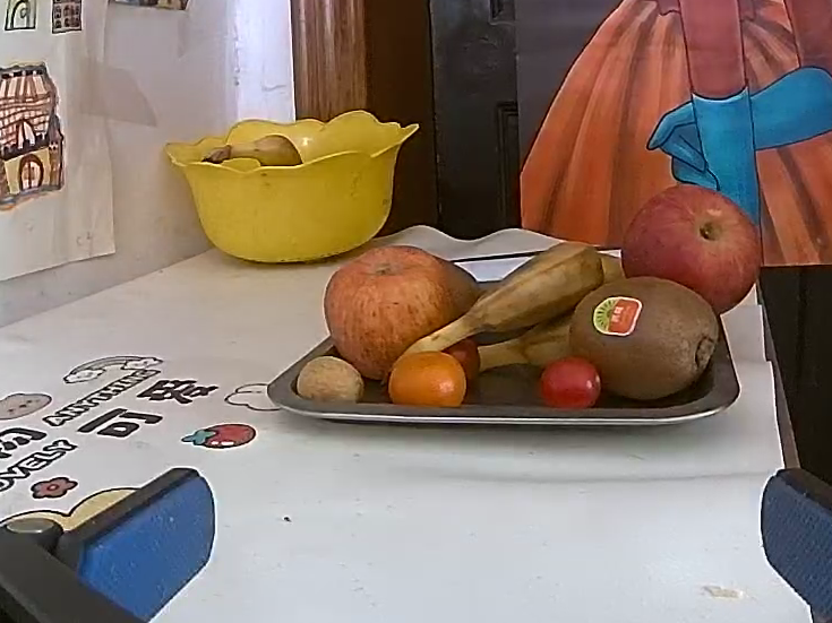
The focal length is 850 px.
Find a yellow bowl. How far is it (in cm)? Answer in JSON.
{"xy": [329, 205], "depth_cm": 68.6}
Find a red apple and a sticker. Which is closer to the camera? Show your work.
Red apple: pixel (688, 235), depth ≈ 40.5 cm
Sticker: pixel (612, 317), depth ≈ 36.7 cm
Compare the depths: 36.7 < 40.5
Closer: sticker
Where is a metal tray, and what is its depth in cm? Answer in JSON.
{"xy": [506, 409], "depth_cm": 34.7}
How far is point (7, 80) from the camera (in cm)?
53.5
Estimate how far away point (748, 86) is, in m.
1.018
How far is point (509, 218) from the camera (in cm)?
107.7
